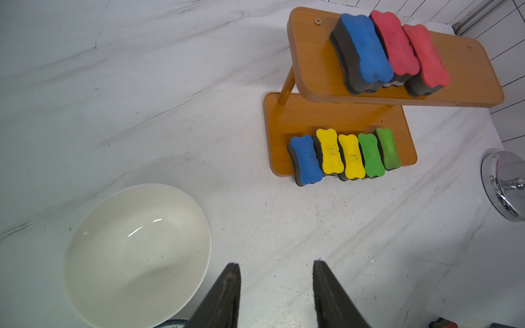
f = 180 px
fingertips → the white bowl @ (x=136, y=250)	8 inches
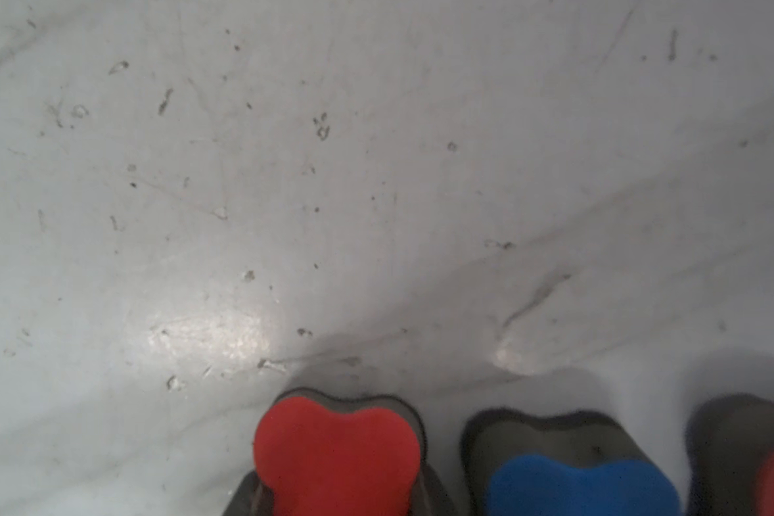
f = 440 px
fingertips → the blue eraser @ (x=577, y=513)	2 inches
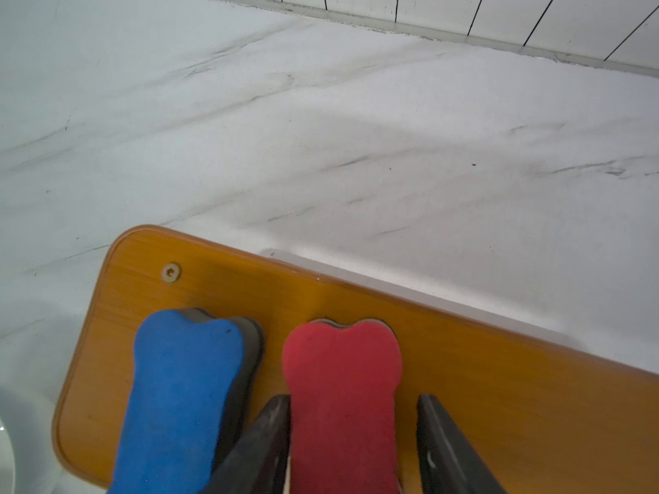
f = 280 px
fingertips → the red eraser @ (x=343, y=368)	1 inch
